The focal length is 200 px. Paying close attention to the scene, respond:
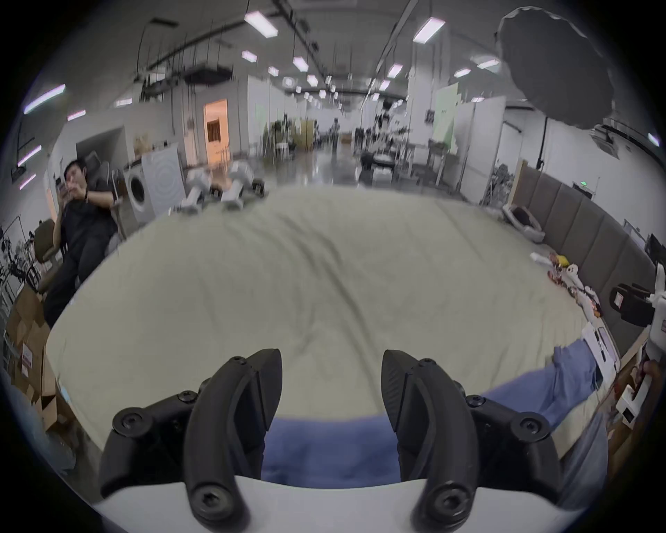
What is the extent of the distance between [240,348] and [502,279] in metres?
0.660

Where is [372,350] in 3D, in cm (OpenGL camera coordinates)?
(6.1, -12.8, -28.3)

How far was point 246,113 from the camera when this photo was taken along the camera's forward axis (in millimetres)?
4779

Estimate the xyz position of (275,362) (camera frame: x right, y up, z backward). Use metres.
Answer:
(-0.033, -0.054, -0.102)

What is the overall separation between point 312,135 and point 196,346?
7065 mm

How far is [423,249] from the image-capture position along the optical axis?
0.525m

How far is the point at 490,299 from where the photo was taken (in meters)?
0.369

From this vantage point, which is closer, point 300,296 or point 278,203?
point 300,296

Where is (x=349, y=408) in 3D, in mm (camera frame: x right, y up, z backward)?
(22, -183, -213)

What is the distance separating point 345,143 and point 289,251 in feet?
22.062

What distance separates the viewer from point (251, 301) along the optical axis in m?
0.349

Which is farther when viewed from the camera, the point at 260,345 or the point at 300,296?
the point at 300,296

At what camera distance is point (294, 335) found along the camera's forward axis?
0.980ft

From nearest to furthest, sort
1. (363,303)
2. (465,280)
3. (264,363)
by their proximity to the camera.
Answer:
(264,363) → (363,303) → (465,280)

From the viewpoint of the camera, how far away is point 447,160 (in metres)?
3.320

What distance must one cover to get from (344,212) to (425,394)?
27.02 inches

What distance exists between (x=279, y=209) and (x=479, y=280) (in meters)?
0.704

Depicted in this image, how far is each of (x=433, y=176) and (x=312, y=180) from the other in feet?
9.408

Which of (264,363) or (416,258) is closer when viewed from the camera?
(264,363)

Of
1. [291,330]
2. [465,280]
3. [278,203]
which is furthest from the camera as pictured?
[278,203]

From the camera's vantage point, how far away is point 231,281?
38.7 centimetres

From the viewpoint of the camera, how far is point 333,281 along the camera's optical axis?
40.4 centimetres

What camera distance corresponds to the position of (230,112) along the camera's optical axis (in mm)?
4737
